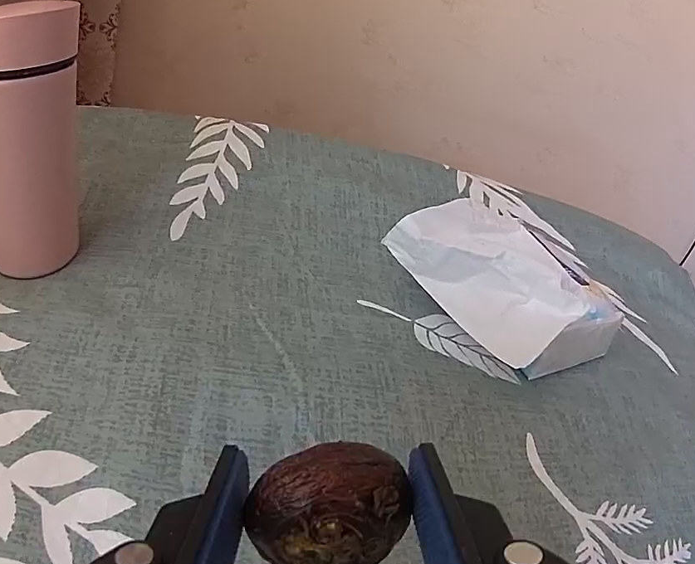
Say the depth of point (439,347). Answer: 0.307 m
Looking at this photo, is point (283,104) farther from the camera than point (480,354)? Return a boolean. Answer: True
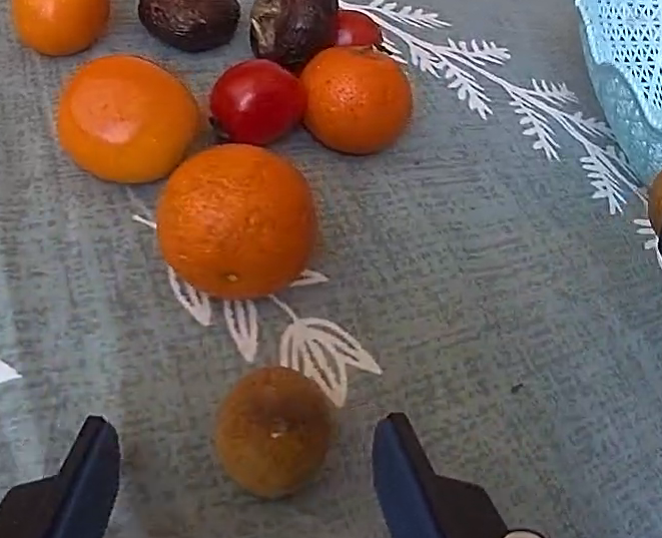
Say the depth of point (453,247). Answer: 0.196 m
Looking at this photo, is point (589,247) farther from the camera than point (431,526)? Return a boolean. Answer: True
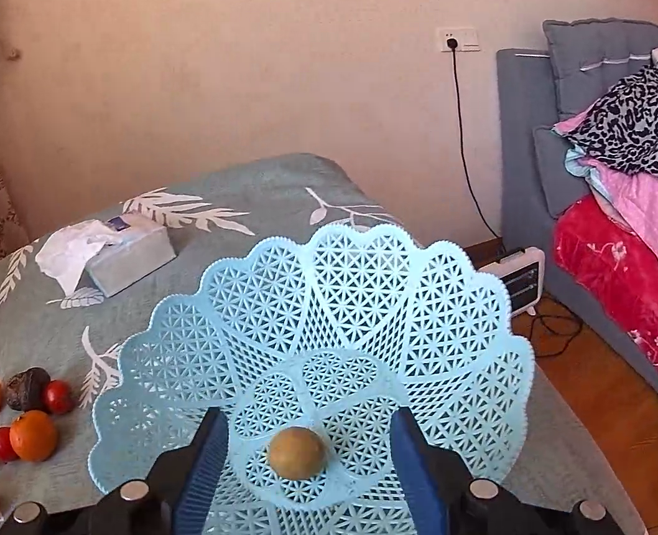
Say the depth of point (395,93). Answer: 1.158 m
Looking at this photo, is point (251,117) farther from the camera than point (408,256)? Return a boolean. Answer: True
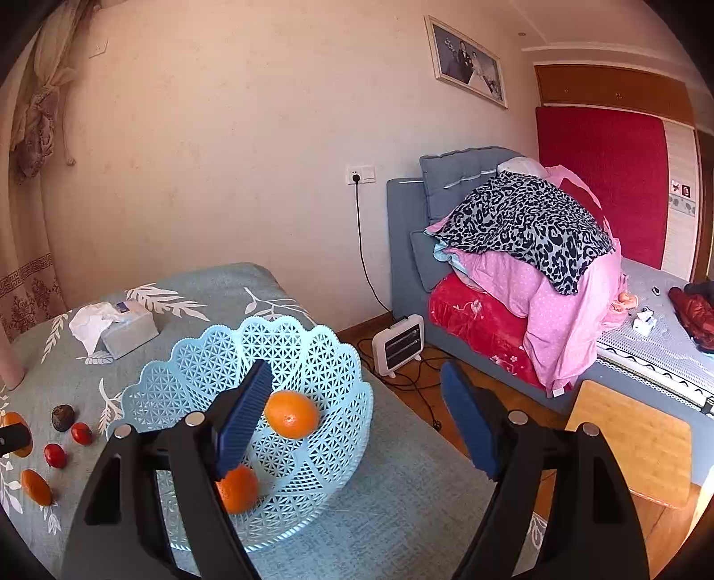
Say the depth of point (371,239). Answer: 1.485 m
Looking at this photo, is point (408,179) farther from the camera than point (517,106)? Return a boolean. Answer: False
